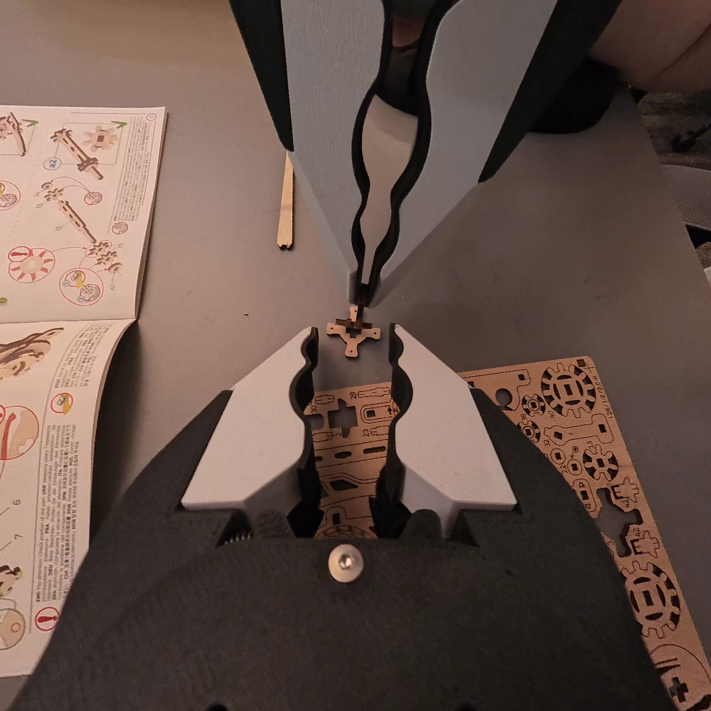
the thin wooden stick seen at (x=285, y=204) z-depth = 18 cm.
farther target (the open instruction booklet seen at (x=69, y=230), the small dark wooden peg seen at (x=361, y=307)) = The open instruction booklet.
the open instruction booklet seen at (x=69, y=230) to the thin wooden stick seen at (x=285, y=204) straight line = 12 cm.
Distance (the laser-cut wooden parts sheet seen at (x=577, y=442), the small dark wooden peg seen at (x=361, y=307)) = 13 cm.
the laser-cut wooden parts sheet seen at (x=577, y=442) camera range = 16 cm.
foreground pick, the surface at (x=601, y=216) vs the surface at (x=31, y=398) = The surface at (x=31, y=398).
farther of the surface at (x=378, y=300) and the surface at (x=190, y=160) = The surface at (x=190, y=160).
